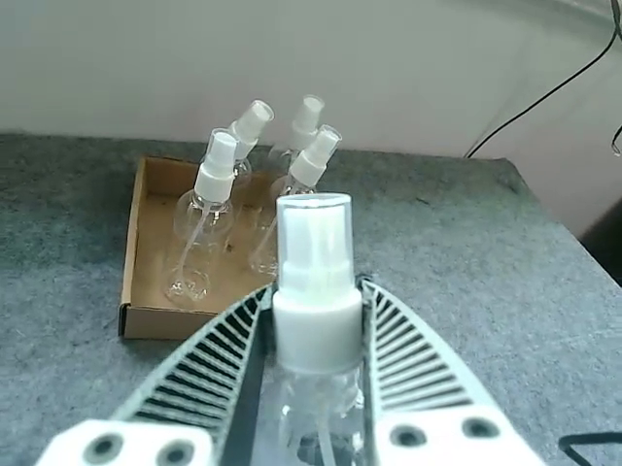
Input: If the bottle seen at x=204, y=211 were dragged vertically to the bottom of the photo, would the bottom-left quarter contain it?
Output: Yes
Input: Laying a cloth over one half of the frame, left or right, which half leaves the bottle seen at x=204, y=211 covered?
Output: Left
Input: Which way should I slide the picture under the crop box to centre the cardboard box seen at x=148, y=316, left or right?
Output: Right
